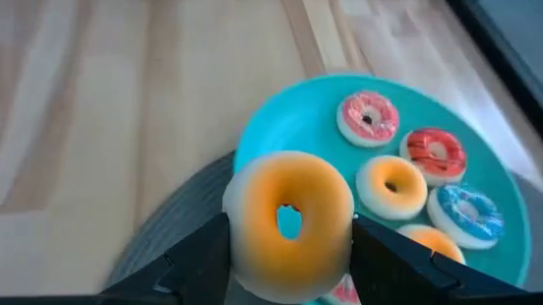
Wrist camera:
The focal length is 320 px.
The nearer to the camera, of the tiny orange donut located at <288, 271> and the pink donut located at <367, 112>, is the tiny orange donut.
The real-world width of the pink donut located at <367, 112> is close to 0.049 m.
